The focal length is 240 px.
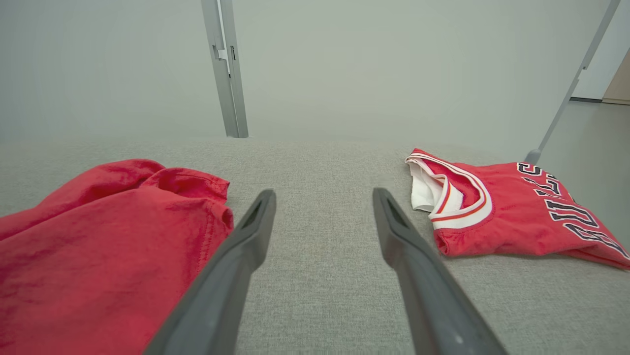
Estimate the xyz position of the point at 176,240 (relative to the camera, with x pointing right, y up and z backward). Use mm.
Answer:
(-101, -46, -178)

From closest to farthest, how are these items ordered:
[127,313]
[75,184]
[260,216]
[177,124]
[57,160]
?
[260,216], [127,313], [75,184], [57,160], [177,124]

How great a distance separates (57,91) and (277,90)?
71.1cm

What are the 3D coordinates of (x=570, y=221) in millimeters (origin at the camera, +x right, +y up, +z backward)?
(275, -46, -249)

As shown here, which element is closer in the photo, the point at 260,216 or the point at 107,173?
the point at 260,216

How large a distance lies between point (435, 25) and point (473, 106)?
0.26 meters

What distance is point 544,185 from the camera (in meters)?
0.31

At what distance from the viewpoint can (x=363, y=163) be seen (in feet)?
1.25

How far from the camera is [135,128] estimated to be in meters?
0.79

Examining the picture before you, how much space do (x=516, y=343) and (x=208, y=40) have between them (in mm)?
809

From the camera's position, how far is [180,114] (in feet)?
2.48

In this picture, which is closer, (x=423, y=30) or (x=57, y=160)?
(x=57, y=160)

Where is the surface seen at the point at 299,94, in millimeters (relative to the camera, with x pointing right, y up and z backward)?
(-45, 244, -711)

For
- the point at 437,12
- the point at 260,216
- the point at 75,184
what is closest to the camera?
the point at 260,216

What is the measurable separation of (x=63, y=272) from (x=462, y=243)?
1.075 ft

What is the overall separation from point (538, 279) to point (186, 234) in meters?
0.31

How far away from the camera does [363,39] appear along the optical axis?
630 mm

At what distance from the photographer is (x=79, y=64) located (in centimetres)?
68.5

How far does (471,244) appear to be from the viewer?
0.22 m

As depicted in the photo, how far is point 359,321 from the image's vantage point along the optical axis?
0.602ft

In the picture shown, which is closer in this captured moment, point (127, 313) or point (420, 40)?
point (127, 313)

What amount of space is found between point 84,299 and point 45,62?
0.93 metres

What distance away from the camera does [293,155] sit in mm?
399
